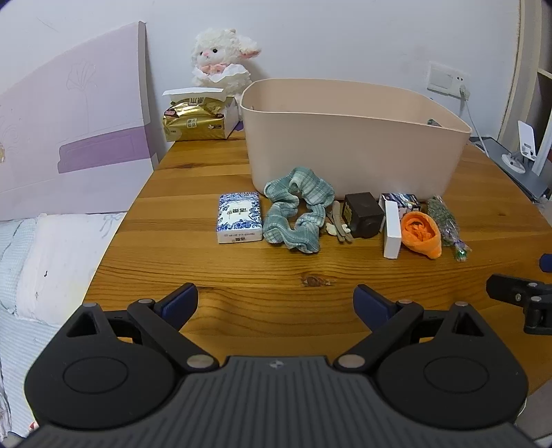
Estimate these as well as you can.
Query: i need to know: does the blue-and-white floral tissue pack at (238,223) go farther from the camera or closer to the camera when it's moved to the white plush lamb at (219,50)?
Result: Farther
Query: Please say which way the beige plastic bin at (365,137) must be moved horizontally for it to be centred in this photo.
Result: Left
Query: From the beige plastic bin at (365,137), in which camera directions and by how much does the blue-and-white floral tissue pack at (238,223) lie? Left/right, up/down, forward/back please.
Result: 13.4 cm to the left, then 9.0 cm down, then 2.0 cm forward
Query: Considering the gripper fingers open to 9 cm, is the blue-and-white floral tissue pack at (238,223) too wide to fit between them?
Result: Nope
